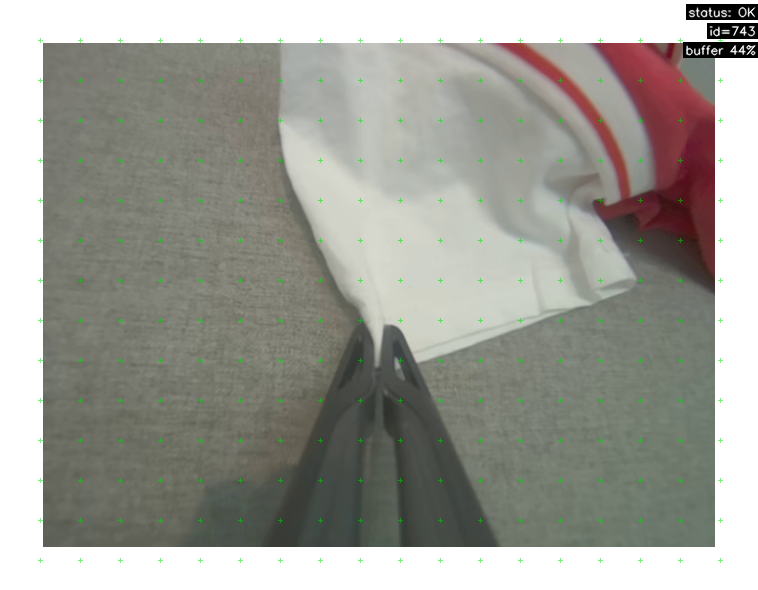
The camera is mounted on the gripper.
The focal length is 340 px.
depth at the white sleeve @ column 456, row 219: 5 inches
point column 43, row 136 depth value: 4 inches
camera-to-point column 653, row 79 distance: 4 inches
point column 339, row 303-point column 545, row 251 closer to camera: point column 339, row 303
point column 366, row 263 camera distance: 4 inches
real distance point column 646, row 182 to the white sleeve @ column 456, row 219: 3 inches
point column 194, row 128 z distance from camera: 5 inches
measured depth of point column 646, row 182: 5 inches
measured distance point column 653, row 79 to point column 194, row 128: 6 inches
